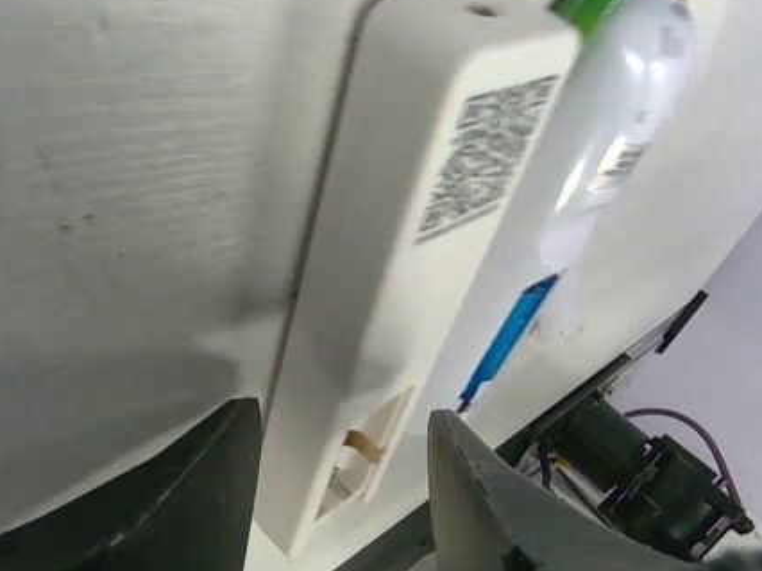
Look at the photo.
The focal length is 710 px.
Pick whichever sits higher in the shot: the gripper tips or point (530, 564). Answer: the gripper tips
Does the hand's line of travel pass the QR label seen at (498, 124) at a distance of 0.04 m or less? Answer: nope
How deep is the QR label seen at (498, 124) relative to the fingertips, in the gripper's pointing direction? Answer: 1.8 cm
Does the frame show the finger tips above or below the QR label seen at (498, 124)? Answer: below
